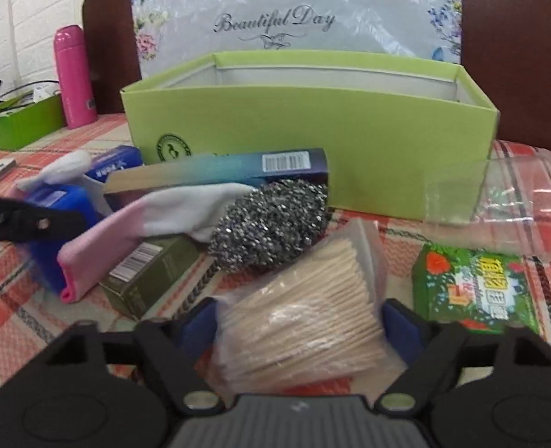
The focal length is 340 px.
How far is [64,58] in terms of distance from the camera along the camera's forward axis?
18.06 inches

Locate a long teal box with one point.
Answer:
(226, 168)

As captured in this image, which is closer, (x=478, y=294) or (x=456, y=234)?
(x=478, y=294)

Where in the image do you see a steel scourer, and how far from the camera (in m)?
(271, 227), 0.160 m

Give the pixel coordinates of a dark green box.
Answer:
(149, 273)

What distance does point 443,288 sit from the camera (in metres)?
0.144

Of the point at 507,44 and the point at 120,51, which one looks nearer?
the point at 507,44

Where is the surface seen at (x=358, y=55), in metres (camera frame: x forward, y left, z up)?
(0.301, -0.081, 0.170)

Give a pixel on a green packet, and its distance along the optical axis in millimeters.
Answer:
(474, 287), 143 millimeters

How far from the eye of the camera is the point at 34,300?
17.5 centimetres

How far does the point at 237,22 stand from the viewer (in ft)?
1.298

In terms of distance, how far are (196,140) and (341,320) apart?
0.180 metres

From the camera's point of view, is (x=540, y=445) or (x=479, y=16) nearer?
(x=540, y=445)

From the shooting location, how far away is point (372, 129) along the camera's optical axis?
0.625 ft

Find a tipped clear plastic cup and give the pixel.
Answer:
(510, 204)

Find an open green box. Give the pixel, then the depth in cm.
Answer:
(312, 132), 20.6 cm

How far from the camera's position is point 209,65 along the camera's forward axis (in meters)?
0.349

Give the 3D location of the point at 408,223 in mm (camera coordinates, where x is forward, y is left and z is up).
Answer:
(218, -91, 0)

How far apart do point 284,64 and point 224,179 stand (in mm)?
204

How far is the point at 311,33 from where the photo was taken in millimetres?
372

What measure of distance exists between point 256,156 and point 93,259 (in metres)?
0.114

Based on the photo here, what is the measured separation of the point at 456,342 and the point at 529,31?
0.402 m

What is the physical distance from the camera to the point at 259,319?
122 mm
